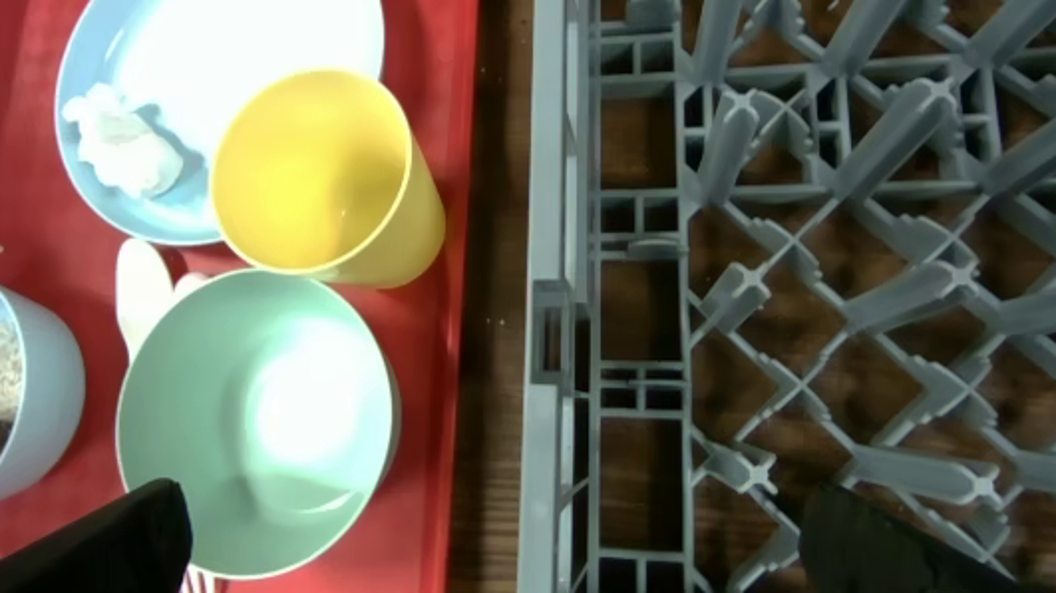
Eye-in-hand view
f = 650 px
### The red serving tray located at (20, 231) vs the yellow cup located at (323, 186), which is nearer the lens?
The yellow cup.

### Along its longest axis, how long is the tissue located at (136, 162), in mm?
65 millimeters.

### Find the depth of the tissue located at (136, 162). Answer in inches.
12.4 inches.

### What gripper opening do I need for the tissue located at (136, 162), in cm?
3.4 centimeters.

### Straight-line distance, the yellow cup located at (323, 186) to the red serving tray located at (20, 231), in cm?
20.2 centimeters.

